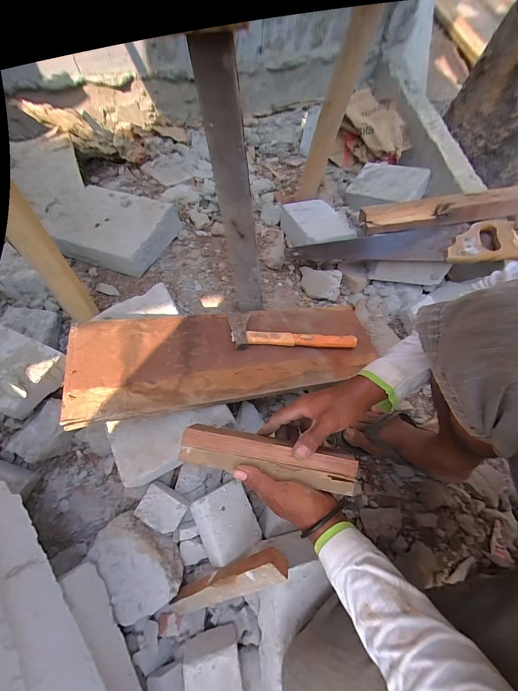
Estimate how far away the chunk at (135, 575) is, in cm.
45.9
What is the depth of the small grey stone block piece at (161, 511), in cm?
48.0
